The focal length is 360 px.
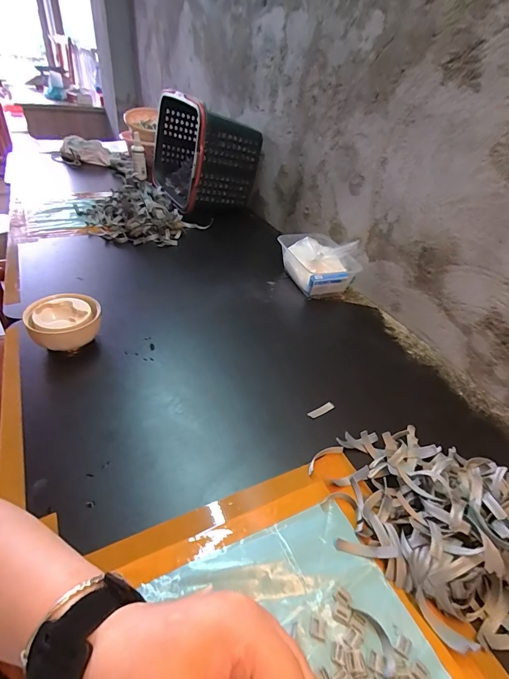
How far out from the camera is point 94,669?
0.168 m

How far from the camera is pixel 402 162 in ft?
1.844

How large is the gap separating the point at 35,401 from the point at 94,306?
5.72 inches

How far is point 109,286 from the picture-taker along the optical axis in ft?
2.161

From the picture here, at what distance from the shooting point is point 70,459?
36.1cm

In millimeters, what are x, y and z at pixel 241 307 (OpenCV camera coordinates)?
(-22, -56, 619)

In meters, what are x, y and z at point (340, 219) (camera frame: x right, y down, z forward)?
(0.172, -0.239, 0.715)

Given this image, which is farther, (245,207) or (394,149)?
(245,207)

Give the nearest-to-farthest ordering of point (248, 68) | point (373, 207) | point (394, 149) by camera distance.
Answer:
1. point (394, 149)
2. point (373, 207)
3. point (248, 68)

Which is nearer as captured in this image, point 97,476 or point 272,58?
point 97,476

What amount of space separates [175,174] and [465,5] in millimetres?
1015

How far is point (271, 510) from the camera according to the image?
34.1cm

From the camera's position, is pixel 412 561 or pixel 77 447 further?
pixel 77 447

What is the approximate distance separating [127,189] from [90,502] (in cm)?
82.3

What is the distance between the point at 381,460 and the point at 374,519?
6.6cm

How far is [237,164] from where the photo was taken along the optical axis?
3.099 ft

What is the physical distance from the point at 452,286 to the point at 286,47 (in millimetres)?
640

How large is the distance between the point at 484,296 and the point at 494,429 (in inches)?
6.89

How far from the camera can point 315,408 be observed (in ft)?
1.467

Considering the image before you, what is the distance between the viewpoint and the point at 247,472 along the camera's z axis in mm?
370

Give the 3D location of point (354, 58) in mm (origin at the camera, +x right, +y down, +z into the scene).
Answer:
(169, -476, 605)

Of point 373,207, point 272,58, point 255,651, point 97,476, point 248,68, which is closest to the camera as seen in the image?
point 255,651

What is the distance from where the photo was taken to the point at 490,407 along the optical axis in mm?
482
